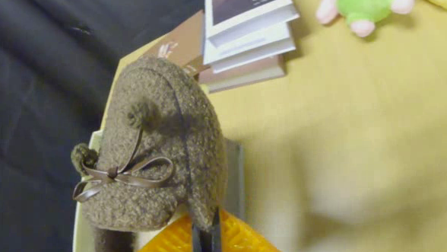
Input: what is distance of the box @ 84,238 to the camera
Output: 31 centimetres
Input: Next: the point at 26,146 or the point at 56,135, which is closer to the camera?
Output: The point at 26,146
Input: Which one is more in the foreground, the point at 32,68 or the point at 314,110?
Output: The point at 314,110
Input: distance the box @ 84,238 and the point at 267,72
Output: 44 centimetres
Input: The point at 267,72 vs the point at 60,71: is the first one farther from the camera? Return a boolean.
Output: False
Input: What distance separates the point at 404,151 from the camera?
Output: 28 centimetres
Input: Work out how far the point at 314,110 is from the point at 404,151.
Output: 16 centimetres
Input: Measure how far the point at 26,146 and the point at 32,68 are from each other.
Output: 31 centimetres
